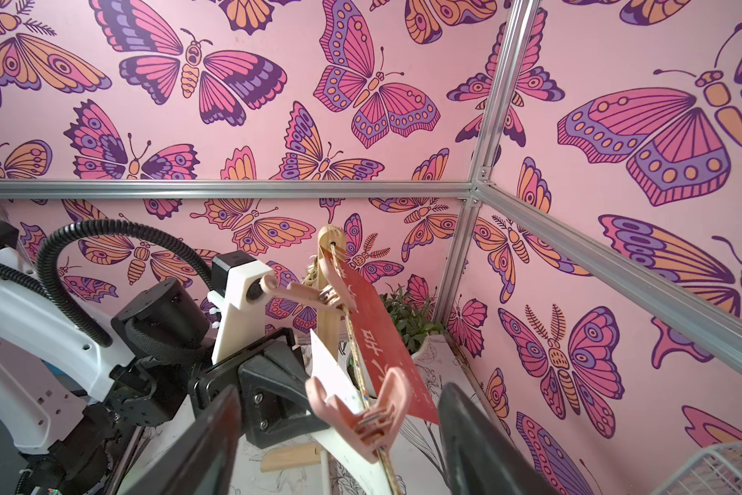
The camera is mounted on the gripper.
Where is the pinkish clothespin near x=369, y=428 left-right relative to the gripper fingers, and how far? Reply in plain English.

Lining my fingers up with the pinkish clothespin near x=369, y=428 takes a sideways move of 1.3 centimeters right.

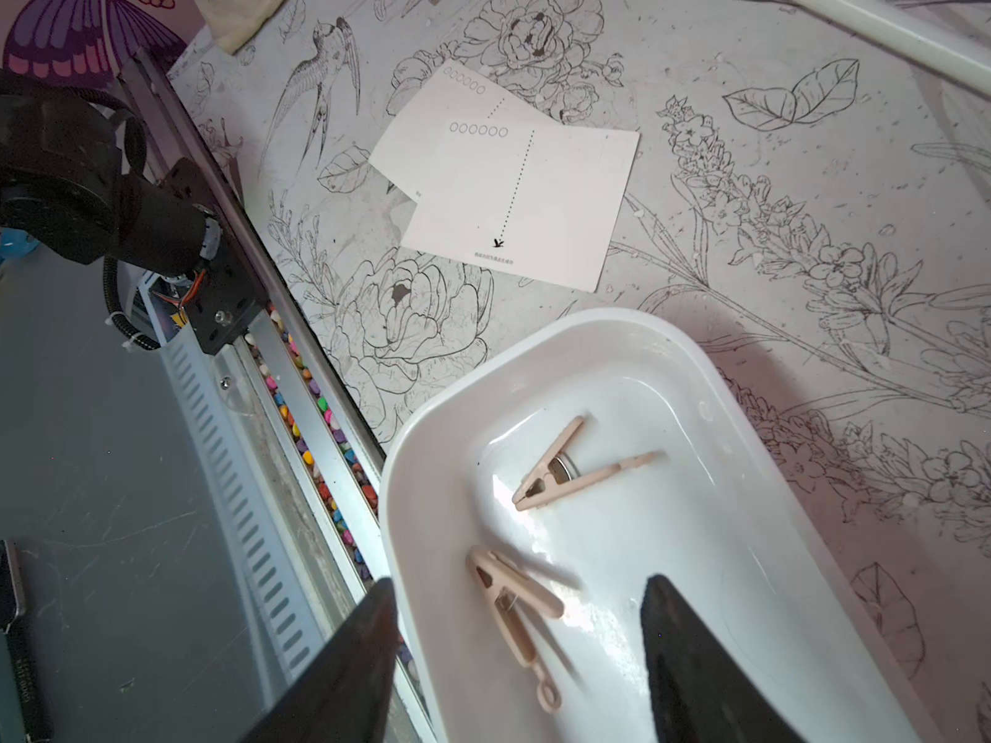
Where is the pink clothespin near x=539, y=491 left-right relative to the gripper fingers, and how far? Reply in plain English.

Lining my fingers up with the pink clothespin near x=539, y=491 takes a sideways move of 1.0 centimeters right.

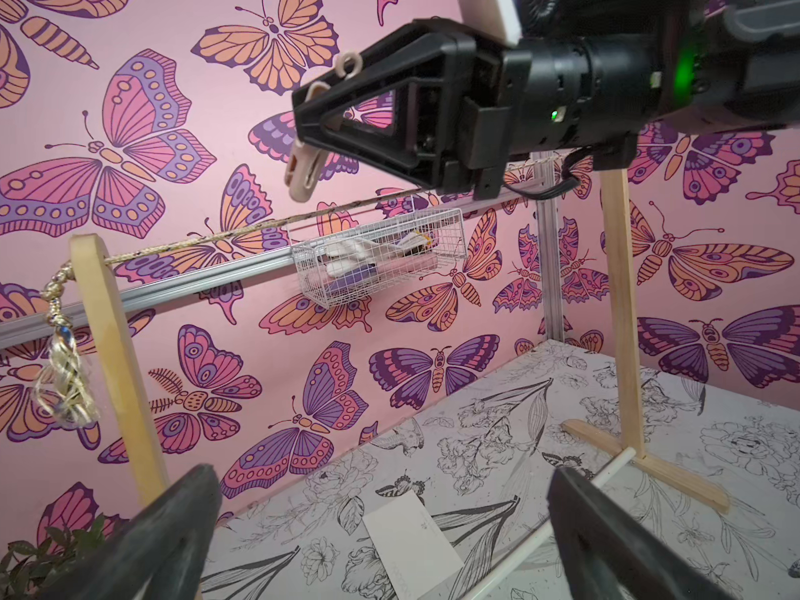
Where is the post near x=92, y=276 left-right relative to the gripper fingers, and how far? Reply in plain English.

Lining my fingers up with the post near x=92, y=276 takes a sideways move of 15.9 centimeters left.

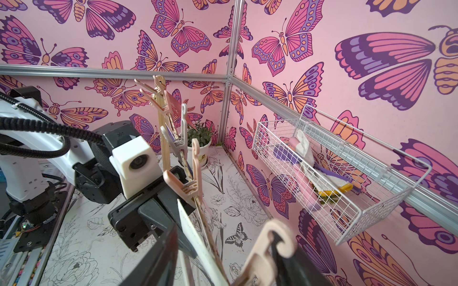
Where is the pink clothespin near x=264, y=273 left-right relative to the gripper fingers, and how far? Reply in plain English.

Lining my fingers up with the pink clothespin near x=264, y=273 takes a sideways move of 1.9 centimeters right.

